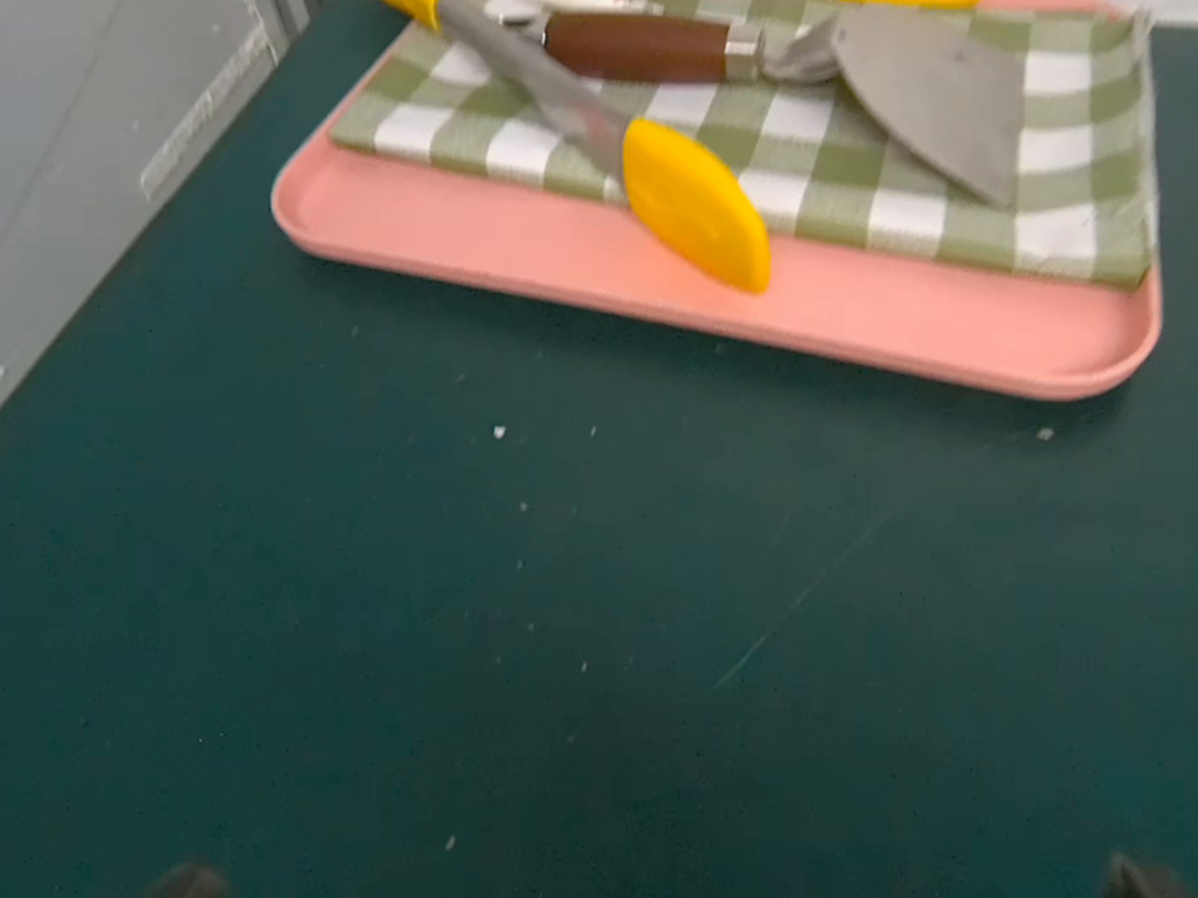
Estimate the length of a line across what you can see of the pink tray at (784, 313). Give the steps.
Real size ≈ 30.6 cm
Opposite edges: (289, 162), (1150, 350)
Size in the image = √((1150 − 289)² + (350 − 162)²) = 881 px
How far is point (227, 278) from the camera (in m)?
0.32
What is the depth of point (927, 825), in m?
0.19
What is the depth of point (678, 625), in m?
0.23
